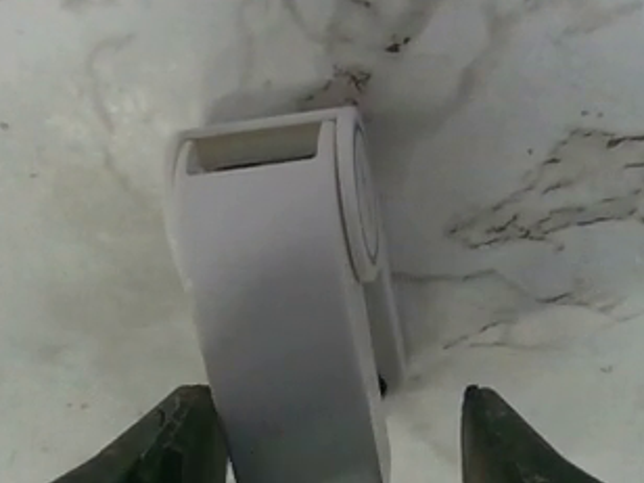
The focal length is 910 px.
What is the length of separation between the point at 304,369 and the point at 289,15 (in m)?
0.052

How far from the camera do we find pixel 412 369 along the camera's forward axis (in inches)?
6.68

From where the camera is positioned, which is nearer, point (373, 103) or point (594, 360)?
point (373, 103)

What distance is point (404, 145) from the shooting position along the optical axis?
145 mm

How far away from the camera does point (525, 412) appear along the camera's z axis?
0.570ft

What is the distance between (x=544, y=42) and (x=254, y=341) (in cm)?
6.1

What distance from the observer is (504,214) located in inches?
5.92

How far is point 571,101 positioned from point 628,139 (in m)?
0.011

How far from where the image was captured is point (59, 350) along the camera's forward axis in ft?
0.570

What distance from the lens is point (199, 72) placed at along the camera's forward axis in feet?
0.462

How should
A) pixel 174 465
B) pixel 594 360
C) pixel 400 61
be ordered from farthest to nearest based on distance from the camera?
pixel 594 360 → pixel 400 61 → pixel 174 465

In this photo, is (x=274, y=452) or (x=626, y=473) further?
(x=626, y=473)

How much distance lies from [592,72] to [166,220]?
0.073 meters

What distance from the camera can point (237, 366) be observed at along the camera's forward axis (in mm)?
126

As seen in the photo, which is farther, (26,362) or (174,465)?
(26,362)

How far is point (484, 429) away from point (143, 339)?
0.247 ft

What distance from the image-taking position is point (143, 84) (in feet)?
0.468

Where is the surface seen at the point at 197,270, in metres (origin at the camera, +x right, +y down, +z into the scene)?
(-0.016, 0.004, 0.122)

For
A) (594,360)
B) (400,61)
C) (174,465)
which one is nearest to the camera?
(174,465)

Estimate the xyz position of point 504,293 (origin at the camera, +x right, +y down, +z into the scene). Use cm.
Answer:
(3.3, 0.9, 15.9)

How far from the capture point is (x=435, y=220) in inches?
5.98

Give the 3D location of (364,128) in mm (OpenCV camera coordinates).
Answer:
(7, -18, 144)

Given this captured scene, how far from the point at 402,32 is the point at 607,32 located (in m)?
0.030
